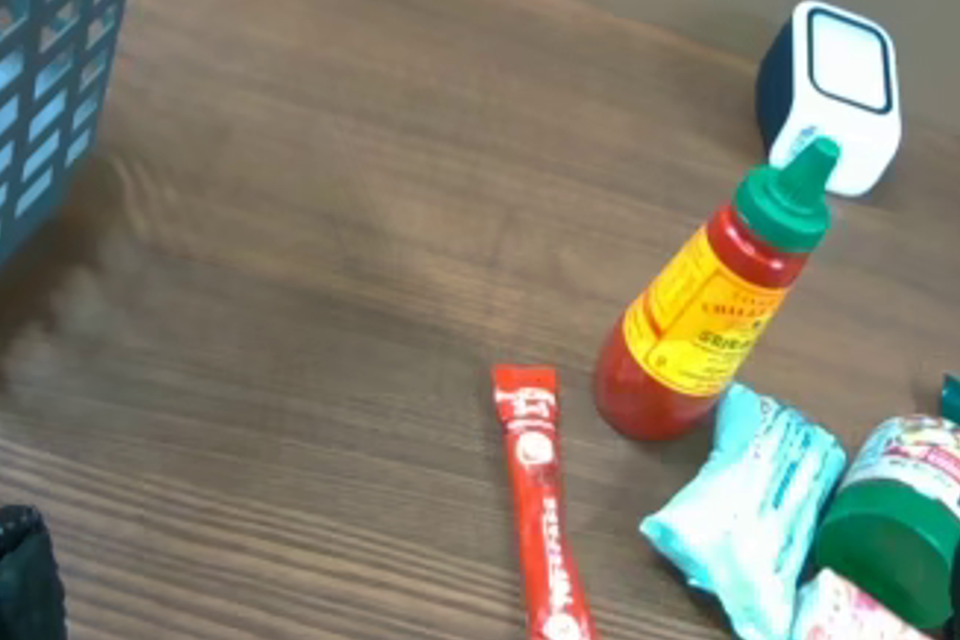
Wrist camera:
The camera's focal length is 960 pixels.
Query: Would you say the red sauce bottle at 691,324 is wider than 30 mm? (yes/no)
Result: yes
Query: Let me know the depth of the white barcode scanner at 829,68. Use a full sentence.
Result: The camera is separated from the white barcode scanner at 829,68 by 699 mm.
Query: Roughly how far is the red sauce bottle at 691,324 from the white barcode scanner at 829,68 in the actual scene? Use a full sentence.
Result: As the crow flies, the red sauce bottle at 691,324 to the white barcode scanner at 829,68 is 341 mm.
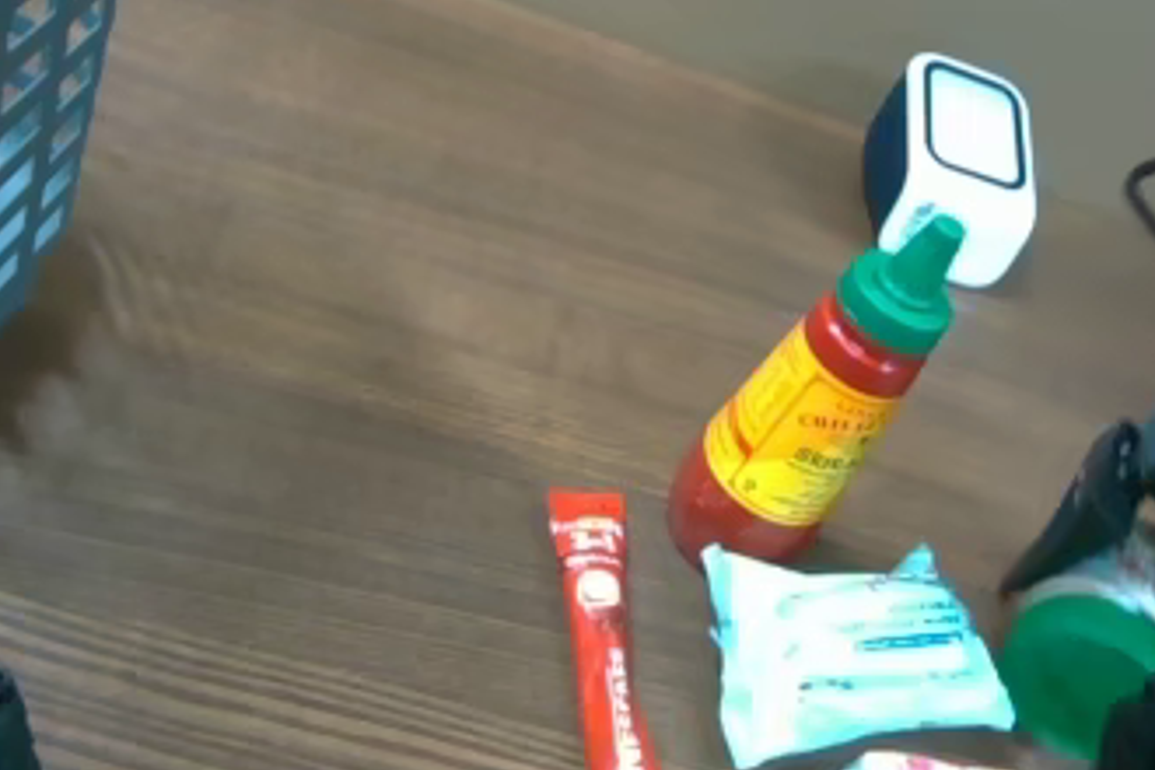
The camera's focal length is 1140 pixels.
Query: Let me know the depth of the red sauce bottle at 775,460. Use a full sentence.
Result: The camera is separated from the red sauce bottle at 775,460 by 440 mm.
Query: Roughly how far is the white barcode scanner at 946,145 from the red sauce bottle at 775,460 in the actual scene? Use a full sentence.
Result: As the crow flies, the white barcode scanner at 946,145 to the red sauce bottle at 775,460 is 332 mm.
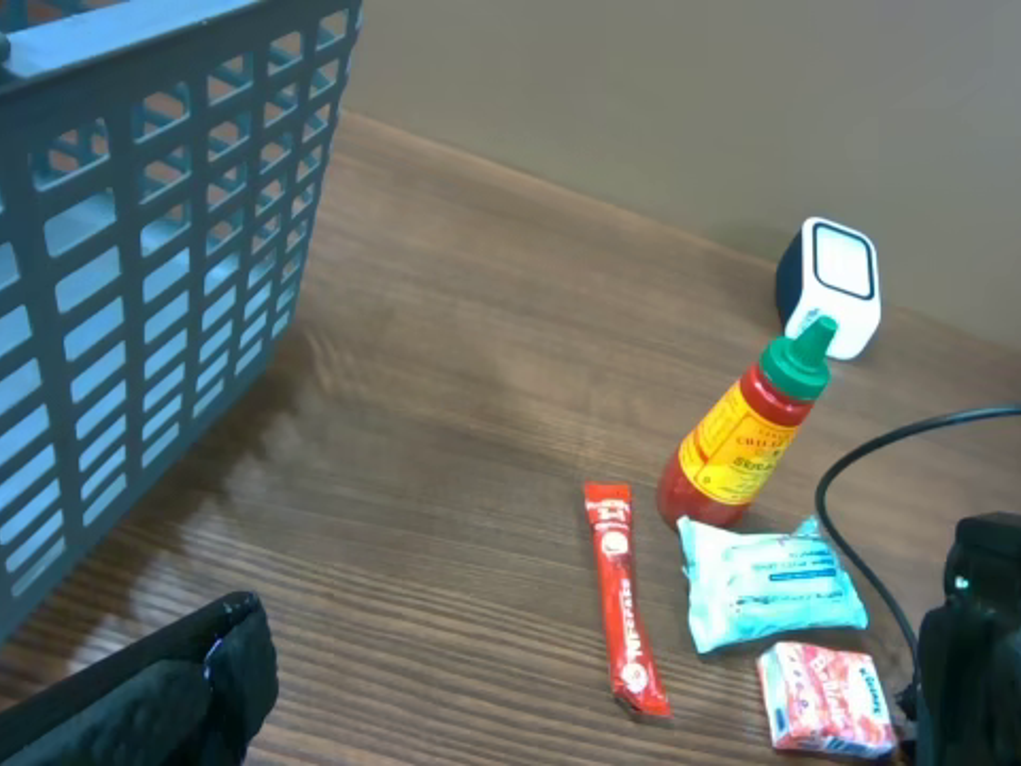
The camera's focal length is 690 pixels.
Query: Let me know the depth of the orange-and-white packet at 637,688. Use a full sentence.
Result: The camera is separated from the orange-and-white packet at 637,688 by 379 mm.
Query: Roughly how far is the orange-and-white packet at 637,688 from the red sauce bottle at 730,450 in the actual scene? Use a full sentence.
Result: As the crow flies, the orange-and-white packet at 637,688 to the red sauce bottle at 730,450 is 149 mm.
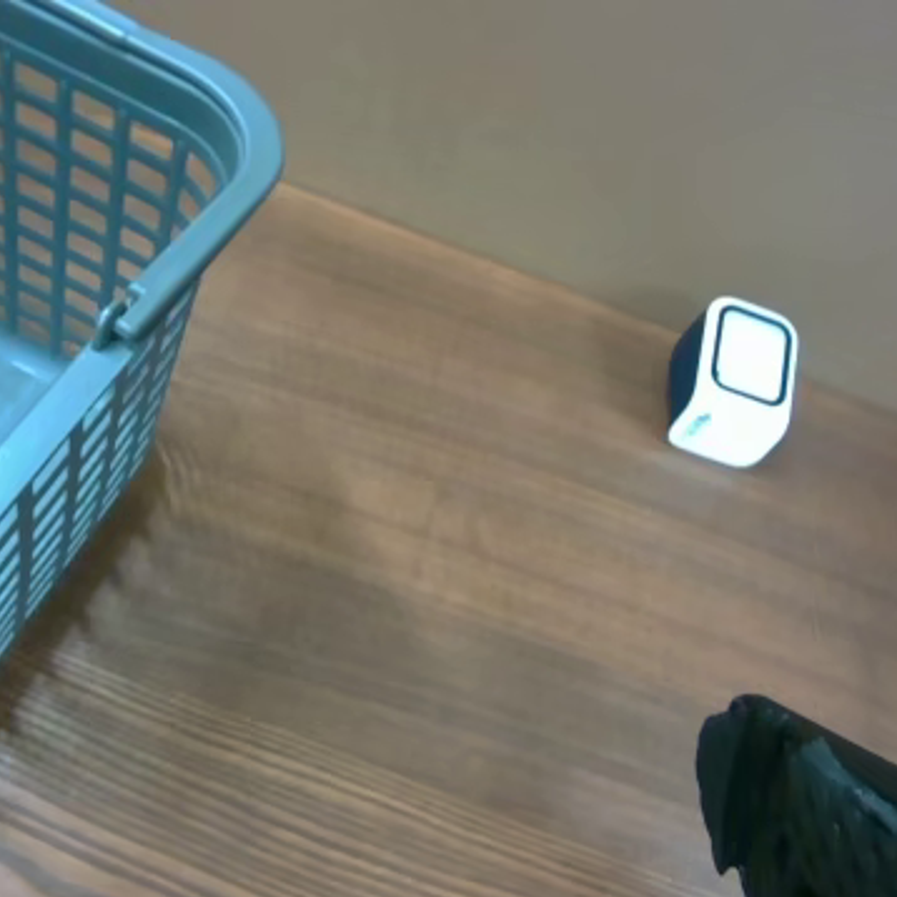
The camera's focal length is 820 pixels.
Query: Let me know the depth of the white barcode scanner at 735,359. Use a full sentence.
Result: The camera is separated from the white barcode scanner at 735,359 by 700 mm.
